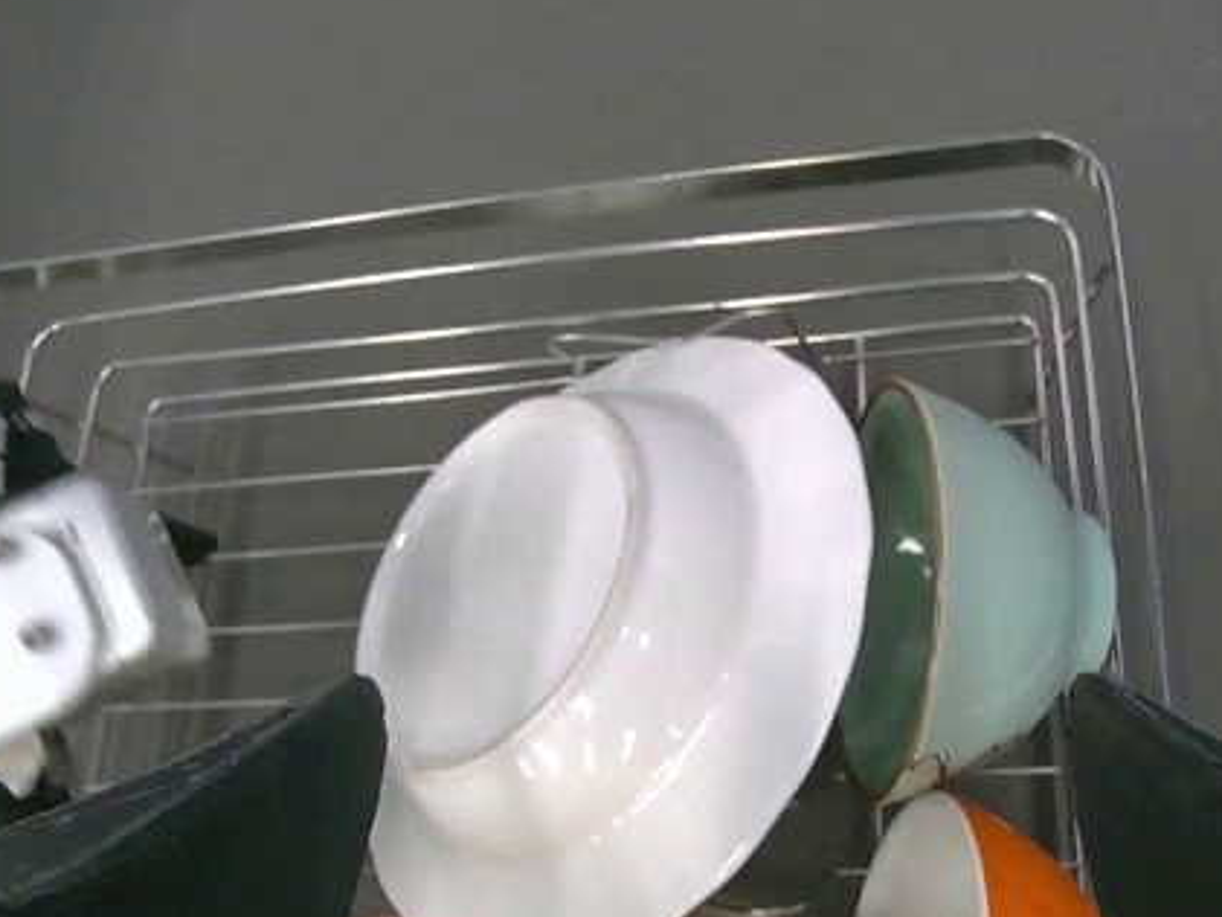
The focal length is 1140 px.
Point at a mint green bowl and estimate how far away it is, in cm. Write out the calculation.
Position in the image: (994, 593)
Endpoints: (970, 764), (994, 426)
Size in pixels = √((994 - 970)² + (764 - 426)²) = 339 px
Physical size ≈ 9.0 cm
Distance from the camera = focal length · physical size / size in pixels = 1140 · 9.0 / 339 = 30.3 cm
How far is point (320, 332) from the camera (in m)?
0.498
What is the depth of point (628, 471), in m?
0.306
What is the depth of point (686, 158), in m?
0.486
